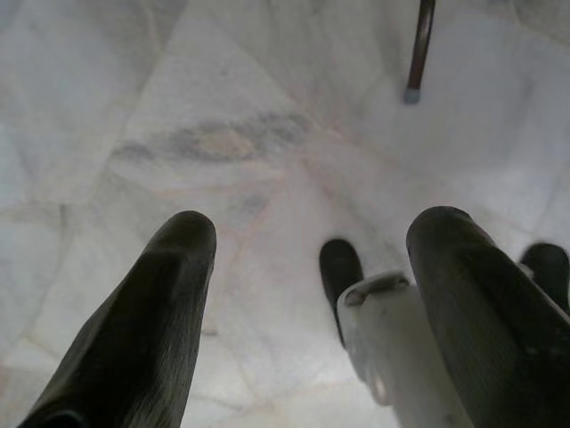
The range from the camera to the surface at <327, 234> is 61 centimetres.
Measured in 3D, the distance from the surface at <467, 83> to the surface at <78, 145> is 69 centimetres.
From the surface at <292, 333> to the surface at <327, 234> it is 18 centimetres.
As for the surface at <467, 83> and the surface at <78, 145>, the farther away is the surface at <78, 145>.
